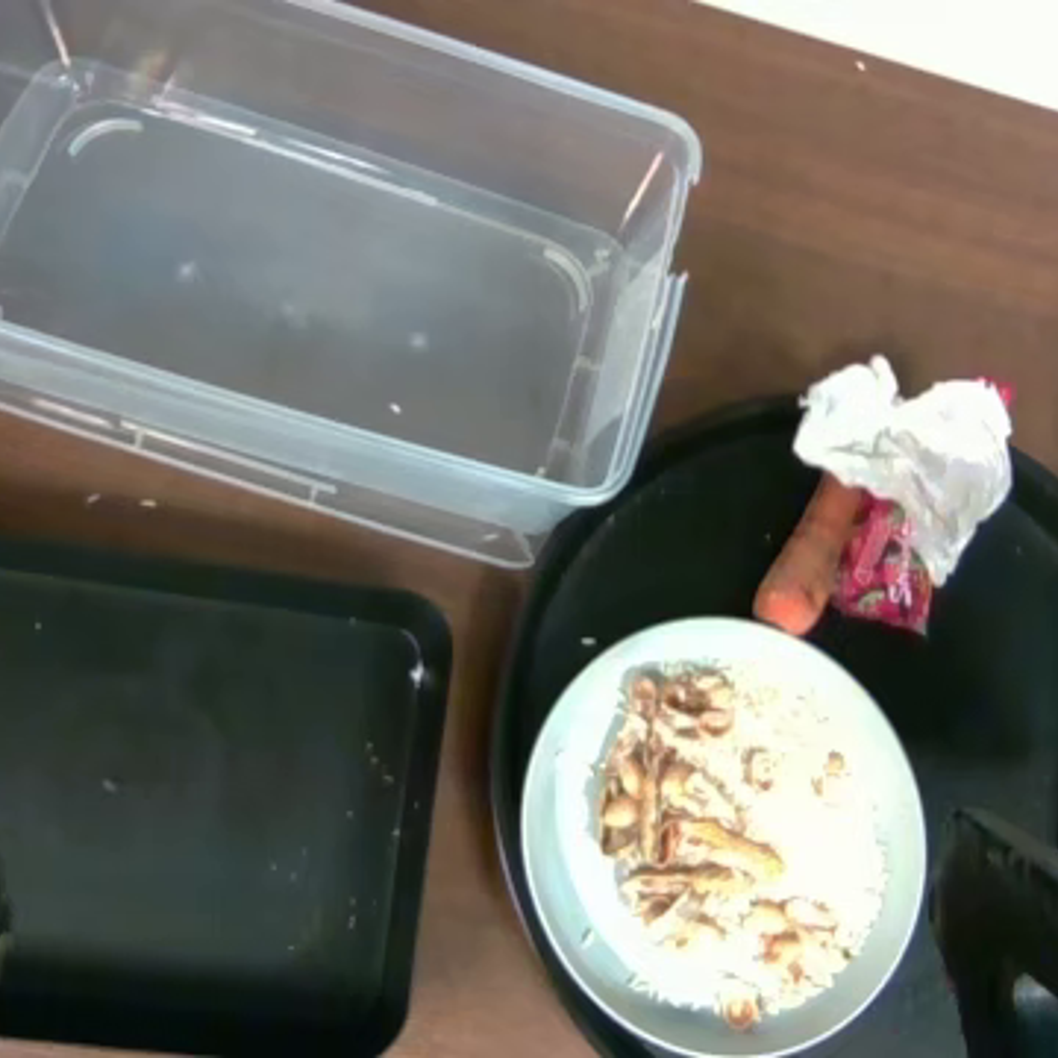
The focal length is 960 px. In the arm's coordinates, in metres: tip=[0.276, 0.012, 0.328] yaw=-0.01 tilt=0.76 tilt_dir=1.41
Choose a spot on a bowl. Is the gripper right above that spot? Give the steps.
Bowl: pixel (589, 924)
Where the gripper would land: (363, 828)
Gap right in the image ≈ 0.099 m
Gap up in the image ≈ -0.040 m
Image right, in the arm's axes = (cos(yaw), sin(yaw)) = (cos(-0.01), sin(-0.01)) = (1.000, -0.010)
Image up, in the arm's axes = (-sin(yaw), cos(yaw)) = (0.010, 1.000)
Move = gap right × image right + gap up × image up = 0.099 × (1.000, -0.010) + (-0.040) × (0.010, 1.000) = (0.099, -0.041) m
New position = tip + move = (0.276, 0.012) + (0.099, -0.041) = (0.375, -0.029) m
Distance to move = √(0.099² + (-0.041)²) = 0.107 m
Lined up (within 0.02 m)? 0.107 ≥ 0.02, so no
